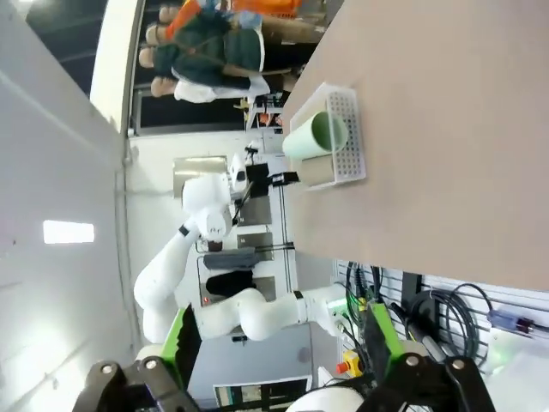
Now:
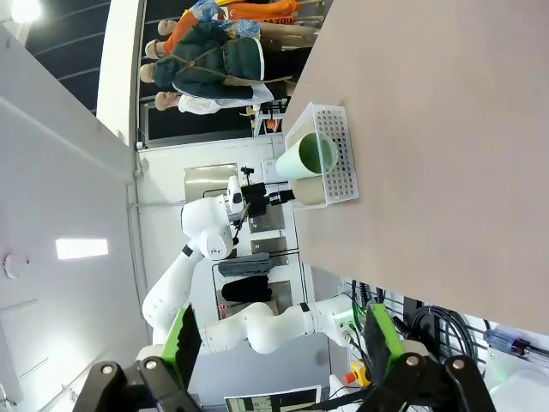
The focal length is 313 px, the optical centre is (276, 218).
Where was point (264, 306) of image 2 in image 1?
[256, 293]
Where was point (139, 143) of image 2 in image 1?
[130, 131]
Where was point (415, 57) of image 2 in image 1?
[434, 41]
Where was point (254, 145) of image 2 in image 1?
[245, 139]
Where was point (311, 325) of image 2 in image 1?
[304, 313]
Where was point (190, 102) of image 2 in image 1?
[186, 89]
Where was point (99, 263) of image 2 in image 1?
[85, 250]
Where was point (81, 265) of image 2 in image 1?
[66, 250]
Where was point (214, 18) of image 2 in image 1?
[217, 8]
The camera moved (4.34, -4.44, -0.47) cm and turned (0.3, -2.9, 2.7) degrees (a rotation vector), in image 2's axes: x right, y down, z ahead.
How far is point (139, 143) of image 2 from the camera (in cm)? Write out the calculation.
Match in image 1: (130, 131)
Lens distortion: too large to triangulate
Estimated depth ≈ 423.7 cm
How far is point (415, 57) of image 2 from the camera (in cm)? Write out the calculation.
Match in image 1: (434, 41)
Lens distortion: too large to triangulate
Estimated depth ≈ 34.5 cm
